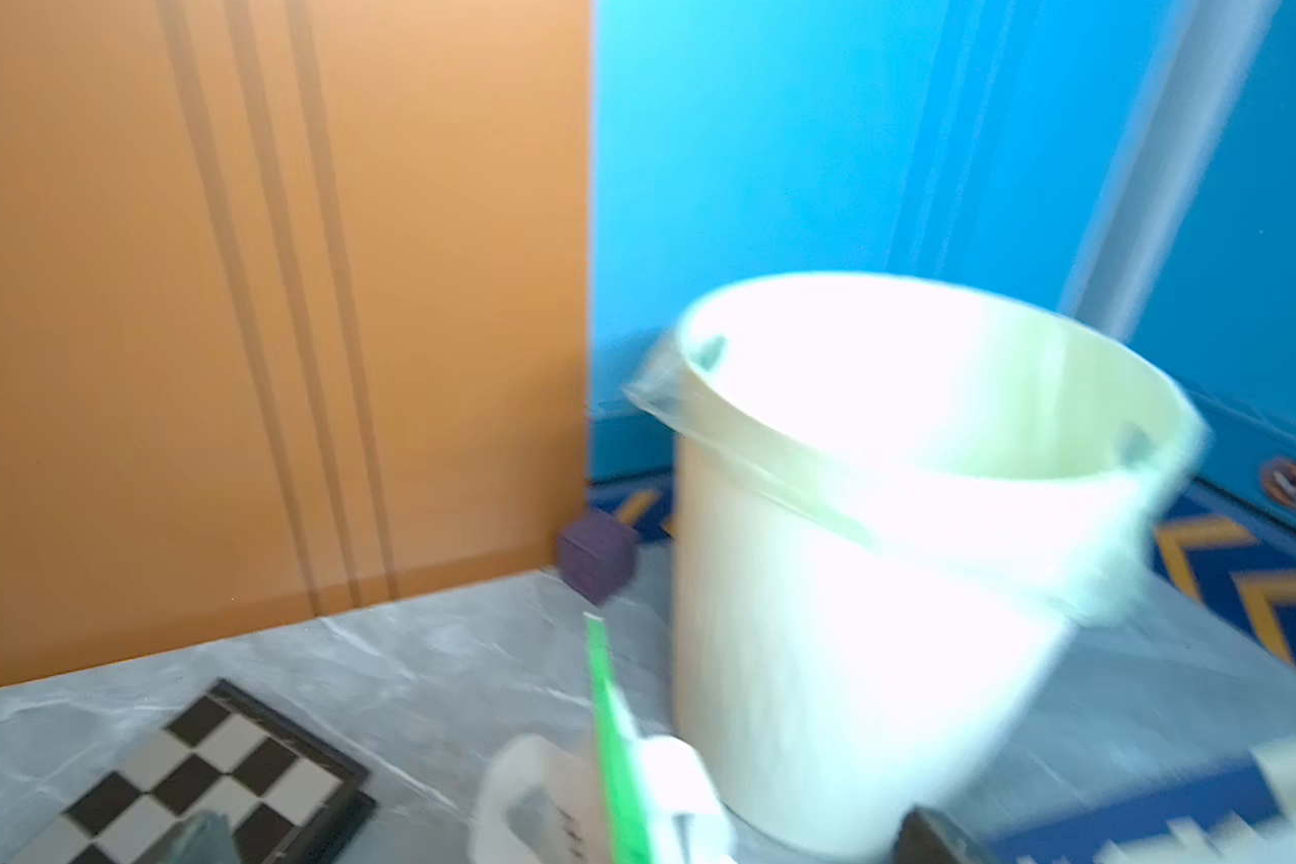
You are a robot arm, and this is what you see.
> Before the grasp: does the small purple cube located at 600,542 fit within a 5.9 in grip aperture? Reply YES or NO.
YES.
